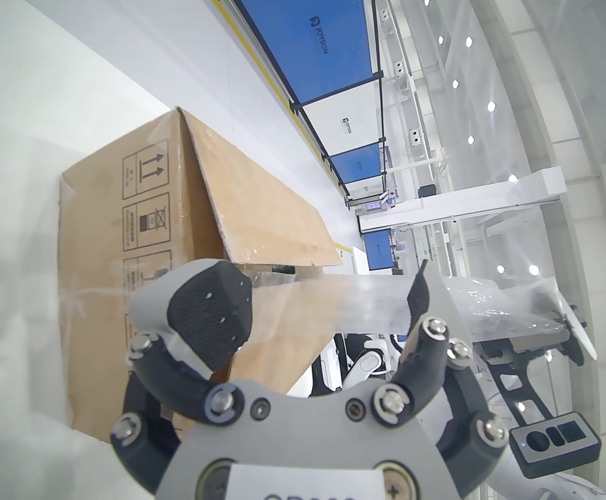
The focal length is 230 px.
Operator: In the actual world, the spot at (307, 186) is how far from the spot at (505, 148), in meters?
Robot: 7.27 metres
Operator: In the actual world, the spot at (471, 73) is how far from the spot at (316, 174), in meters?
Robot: 7.32 metres
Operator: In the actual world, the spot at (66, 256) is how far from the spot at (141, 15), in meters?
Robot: 1.53 metres
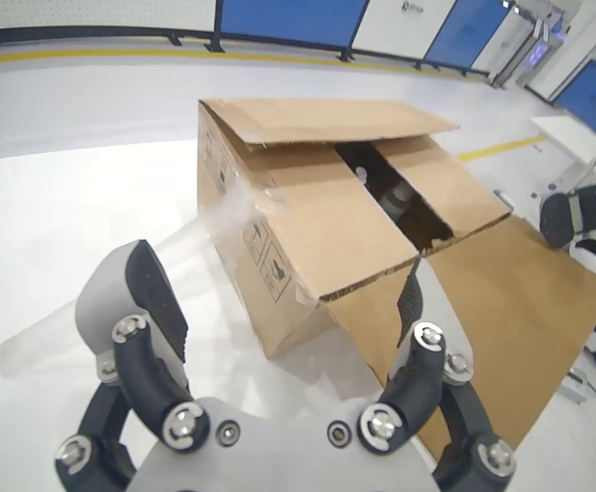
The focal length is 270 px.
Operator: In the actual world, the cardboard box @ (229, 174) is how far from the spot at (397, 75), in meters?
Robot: 3.84 metres
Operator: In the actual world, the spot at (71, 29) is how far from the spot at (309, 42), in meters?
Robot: 1.98 metres
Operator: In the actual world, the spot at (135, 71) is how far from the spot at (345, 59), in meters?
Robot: 2.22 metres
